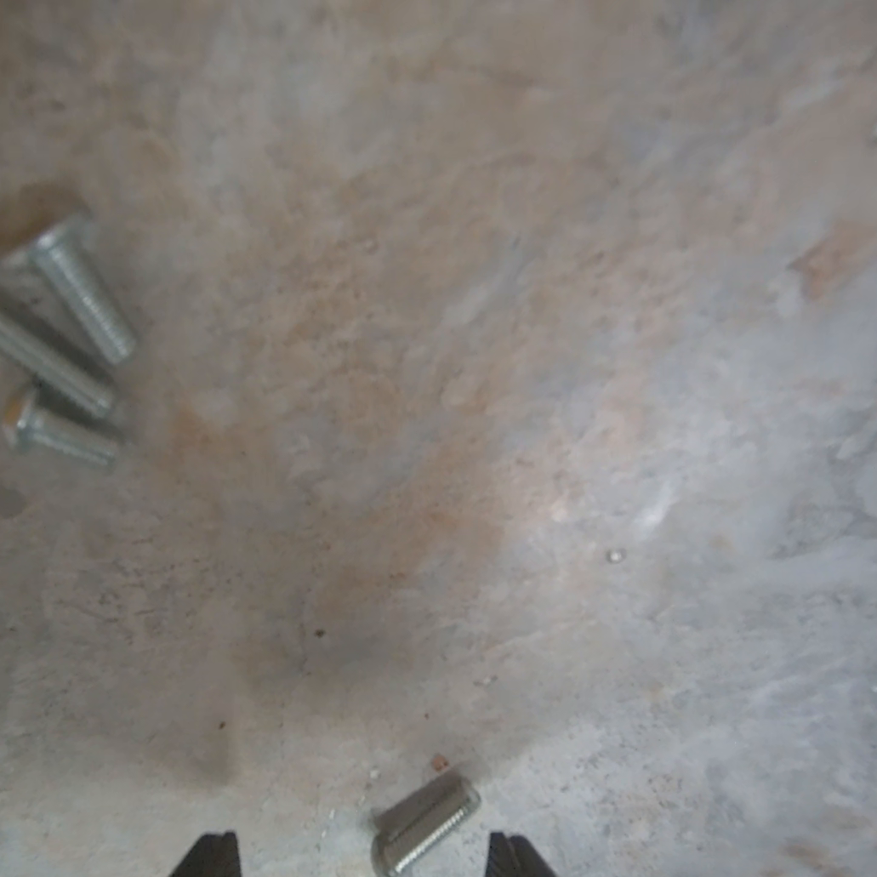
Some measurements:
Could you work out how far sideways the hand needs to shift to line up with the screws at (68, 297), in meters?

0.04 m left

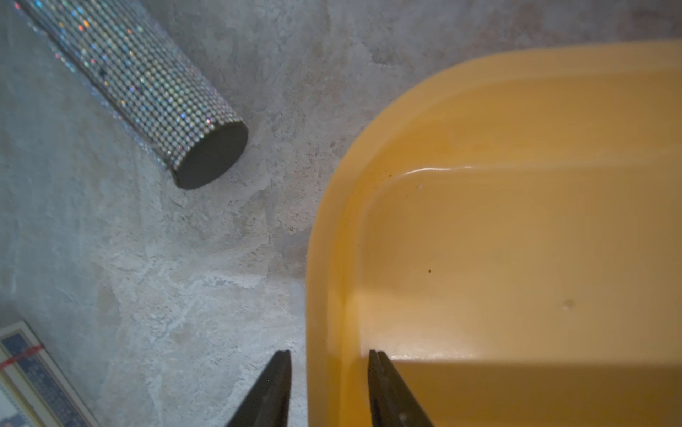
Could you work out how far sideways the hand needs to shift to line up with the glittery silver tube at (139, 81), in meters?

0.07 m left

